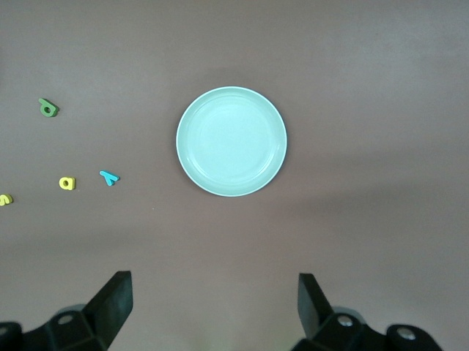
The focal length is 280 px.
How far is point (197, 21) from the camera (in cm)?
48.5
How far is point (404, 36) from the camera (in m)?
0.495
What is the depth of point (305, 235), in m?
0.575
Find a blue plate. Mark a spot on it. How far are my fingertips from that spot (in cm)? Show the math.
Where the fingertips would meet: pixel (217, 279), depth ≈ 16.4 cm
Blue plate: pixel (231, 133), depth ≈ 52.4 cm
Forward = object depth - fingertip depth = 52.4 - 16.4 = 36.0 cm
Right of the fingertips ≈ 0.3 cm
Down from the fingertips ≈ -13.9 cm
Distance = √(forward² + right² + down²) = √(36.0² + 0.3² + (-13.9)²) = 38.6 cm
